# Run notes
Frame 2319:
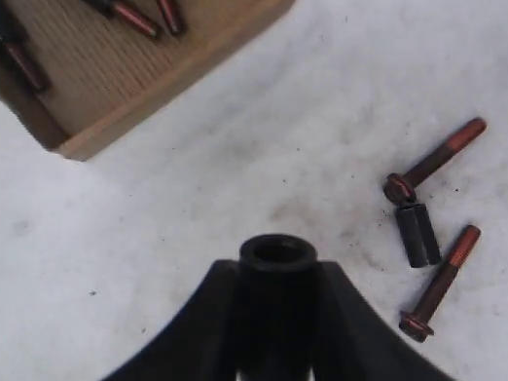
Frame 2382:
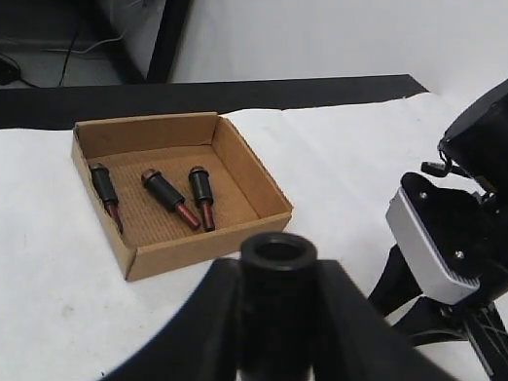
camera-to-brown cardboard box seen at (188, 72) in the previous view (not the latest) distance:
24.5 cm
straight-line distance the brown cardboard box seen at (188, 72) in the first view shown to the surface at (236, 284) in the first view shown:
16.5 cm
